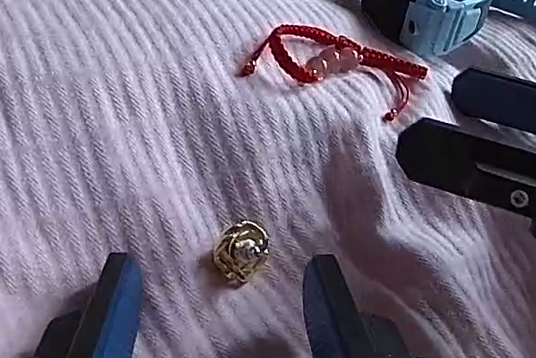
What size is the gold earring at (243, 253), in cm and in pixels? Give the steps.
True size: about 1.3 cm
Opposite edges: (224, 230), (259, 272)
Size in the image = sqrt((259 - 224)^2 + (272 - 230)^2) = 55 px
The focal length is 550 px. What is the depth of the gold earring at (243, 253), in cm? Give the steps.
Depth = focal length * true size / size in the image = 550 * 1.3 / 55 = 13.0 cm
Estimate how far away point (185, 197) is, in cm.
13.6
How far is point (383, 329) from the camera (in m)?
0.09
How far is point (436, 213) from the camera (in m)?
0.15
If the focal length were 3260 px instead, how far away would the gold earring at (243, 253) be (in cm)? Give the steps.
Depth = focal length * true size / size in the image = 3260 * 1.3 / 55 = 77.1 cm
